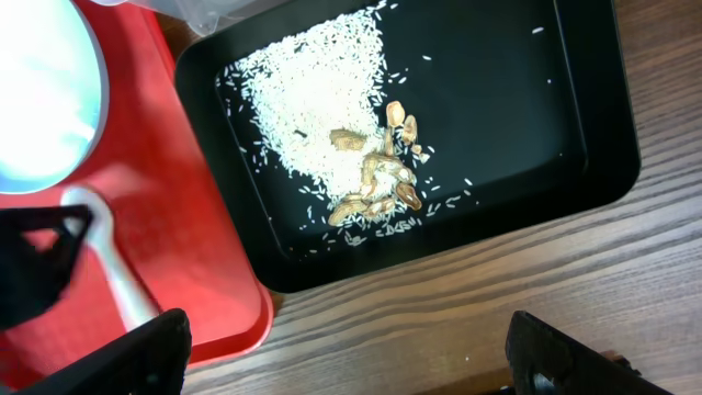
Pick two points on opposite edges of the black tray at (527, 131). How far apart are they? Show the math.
Real size ≈ 27.1 cm
Edge pixels: (212, 169), (620, 53)
Size in the image = √((620 − 212)² + (169 − 53)²) = 424 px
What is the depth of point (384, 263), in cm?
26.4
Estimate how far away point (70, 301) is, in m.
0.331
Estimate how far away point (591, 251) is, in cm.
27.5
